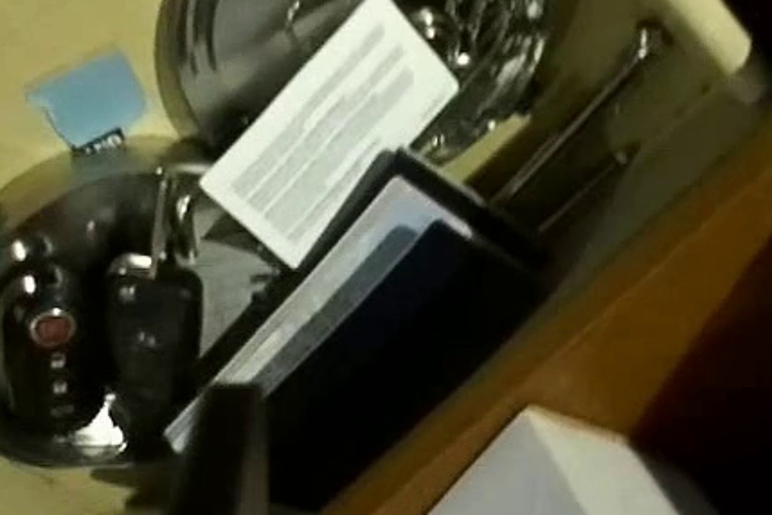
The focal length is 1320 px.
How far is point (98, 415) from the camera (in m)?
0.48
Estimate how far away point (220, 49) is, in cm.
41.5
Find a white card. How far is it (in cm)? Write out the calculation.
Location: (377, 85)
Edge pixels: (245, 227), (419, 35)
Apparent size = √((419 - 245)² + (227 - 35)²) = 259 px
Actual size ≈ 8.5 cm
Depth = focal length · actual size / apparent size = 1320 · 8.5 / 259 = 43.3 cm
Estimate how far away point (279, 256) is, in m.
0.45
